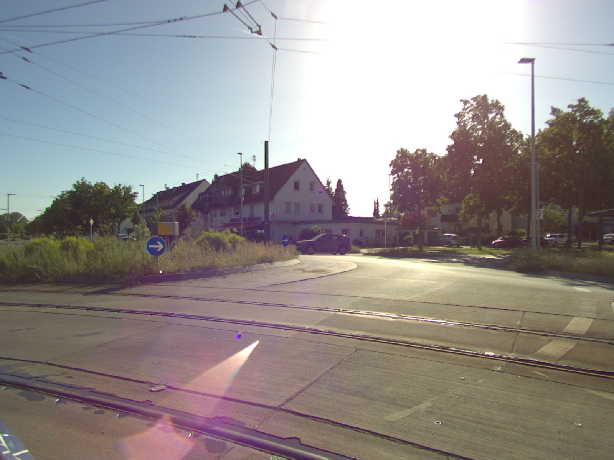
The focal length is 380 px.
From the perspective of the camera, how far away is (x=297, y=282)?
10.1 meters

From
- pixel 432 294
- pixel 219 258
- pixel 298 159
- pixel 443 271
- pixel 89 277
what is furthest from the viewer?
pixel 298 159

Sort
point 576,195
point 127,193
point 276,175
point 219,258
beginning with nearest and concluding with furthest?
point 219,258, point 576,195, point 276,175, point 127,193

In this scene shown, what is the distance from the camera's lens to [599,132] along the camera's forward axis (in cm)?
3393

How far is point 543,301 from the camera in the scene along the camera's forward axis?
24.6 feet

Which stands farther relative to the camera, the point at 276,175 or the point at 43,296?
the point at 276,175

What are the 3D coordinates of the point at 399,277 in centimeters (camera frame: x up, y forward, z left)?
(-134, 1115, -265)

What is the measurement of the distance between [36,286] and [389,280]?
369 inches

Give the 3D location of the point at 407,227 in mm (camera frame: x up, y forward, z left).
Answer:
(488, 63833, -16499)

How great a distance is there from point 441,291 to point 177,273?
7.23m

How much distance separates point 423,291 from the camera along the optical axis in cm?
862

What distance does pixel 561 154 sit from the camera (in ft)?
110

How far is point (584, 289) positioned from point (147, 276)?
11.2 metres

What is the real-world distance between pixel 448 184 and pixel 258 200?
22.6 metres

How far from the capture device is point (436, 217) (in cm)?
6955

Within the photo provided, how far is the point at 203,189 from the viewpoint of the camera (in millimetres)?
73284

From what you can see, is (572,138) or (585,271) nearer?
(585,271)

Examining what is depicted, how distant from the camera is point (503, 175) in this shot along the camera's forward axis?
1287 inches

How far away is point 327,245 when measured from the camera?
98.3ft

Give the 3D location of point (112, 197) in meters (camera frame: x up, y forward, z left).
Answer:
(5.40, 64.61, 33.43)

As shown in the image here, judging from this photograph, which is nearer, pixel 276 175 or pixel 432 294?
pixel 432 294

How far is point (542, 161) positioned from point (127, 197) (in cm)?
6005

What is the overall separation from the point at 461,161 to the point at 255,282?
2768 centimetres
